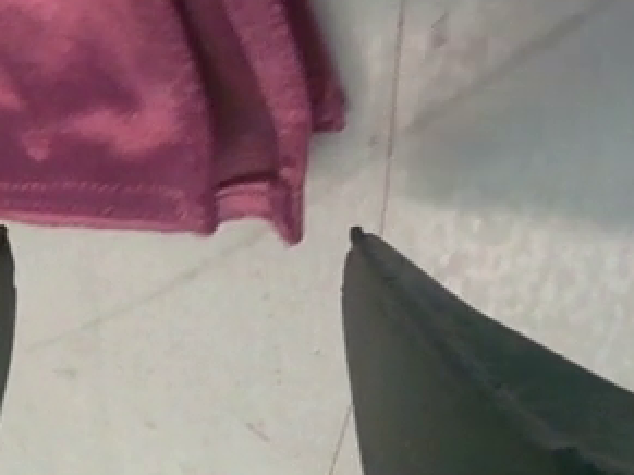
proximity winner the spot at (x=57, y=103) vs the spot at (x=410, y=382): The spot at (x=410, y=382)
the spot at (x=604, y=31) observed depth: 128 millimeters
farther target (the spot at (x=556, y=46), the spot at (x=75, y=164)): The spot at (x=75, y=164)
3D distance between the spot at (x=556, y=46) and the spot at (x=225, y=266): 86 millimeters
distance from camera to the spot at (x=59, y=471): 290 millimeters
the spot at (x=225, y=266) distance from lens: 193 millimeters
